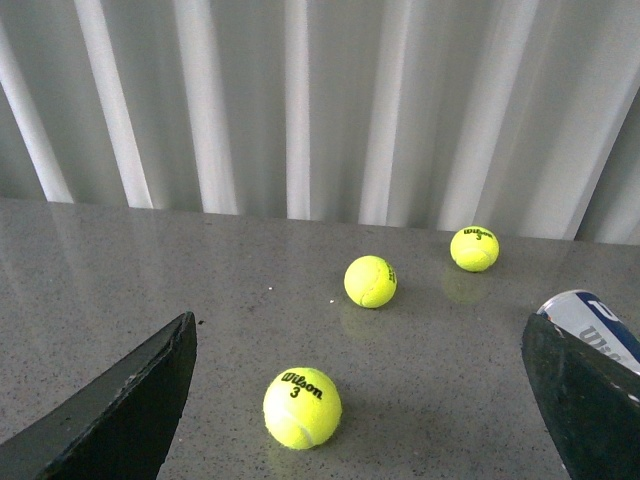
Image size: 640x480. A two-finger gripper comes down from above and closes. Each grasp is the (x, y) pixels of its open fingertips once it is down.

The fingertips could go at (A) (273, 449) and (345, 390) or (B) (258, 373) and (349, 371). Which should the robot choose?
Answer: A

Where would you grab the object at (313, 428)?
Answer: [[252, 410], [352, 414]]

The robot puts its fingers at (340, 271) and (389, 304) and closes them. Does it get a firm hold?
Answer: Yes

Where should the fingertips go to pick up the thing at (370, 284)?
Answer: [[341, 275], [397, 295]]

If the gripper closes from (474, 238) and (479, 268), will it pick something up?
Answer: Yes

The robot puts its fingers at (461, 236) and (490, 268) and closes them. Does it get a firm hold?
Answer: Yes

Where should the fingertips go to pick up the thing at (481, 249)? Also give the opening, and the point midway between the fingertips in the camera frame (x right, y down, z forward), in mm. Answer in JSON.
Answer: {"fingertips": [[444, 241], [502, 263]], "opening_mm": 89, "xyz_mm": [226, 9, 590]}

